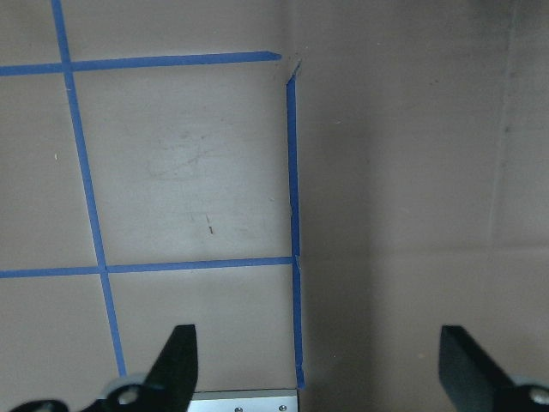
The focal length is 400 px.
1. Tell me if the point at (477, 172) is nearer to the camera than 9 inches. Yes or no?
no
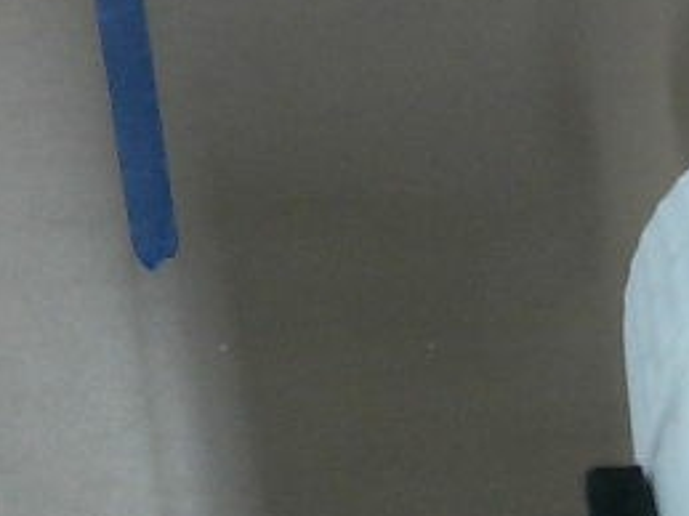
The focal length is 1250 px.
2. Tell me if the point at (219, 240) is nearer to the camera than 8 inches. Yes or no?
no
